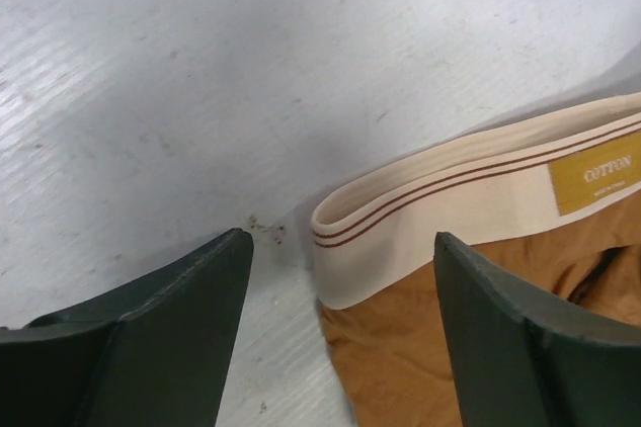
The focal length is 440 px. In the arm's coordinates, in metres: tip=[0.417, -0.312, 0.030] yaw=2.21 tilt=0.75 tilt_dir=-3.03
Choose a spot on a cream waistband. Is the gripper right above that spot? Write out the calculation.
Cream waistband: pixel (525, 176)
Where the gripper would land: (332, 234)
Error right in the picture ≈ 0.079 m
Error up in the picture ≈ 0.016 m
Picture right, in the arm's axes = (cos(yaw), sin(yaw)) = (cos(2.21), sin(2.21)) = (-0.597, 0.803)
Picture up, in the arm's axes = (-sin(yaw), cos(yaw)) = (-0.803, -0.597)
Move = error right · picture right + error up · picture up = 0.079 · (-0.597, 0.803) + 0.016 · (-0.803, -0.597) = (-0.060, 0.054) m
Goal = tip + move = (0.417, -0.312) + (-0.060, 0.054) = (0.357, -0.258) m
Length of the move = √((-0.060)² + 0.054²) = 0.081 m
Lined up (within 0.02 m)? 0.081 ≥ 0.02, so no
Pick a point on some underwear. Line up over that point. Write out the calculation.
Underwear: pixel (593, 193)
Where the gripper would land: (332, 234)
Error right in the picture ≈ 0.113 m
Error up in the picture ≈ 0.007 m
Picture right, in the arm's axes = (cos(yaw), sin(yaw)) = (cos(2.21), sin(2.21)) = (-0.597, 0.803)
Picture up, in the arm's axes = (-sin(yaw), cos(yaw)) = (-0.803, -0.597)
Move = error right · picture right + error up · picture up = 0.113 · (-0.597, 0.803) + 0.007 · (-0.803, -0.597) = (-0.073, 0.087) m
Goal = tip + move = (0.417, -0.312) + (-0.073, 0.087) = (0.344, -0.225) m
Length of the move = √((-0.073)² + 0.087²) = 0.114 m
Lined up before moving (within 0.02 m)? 0.114 ≥ 0.02, so no
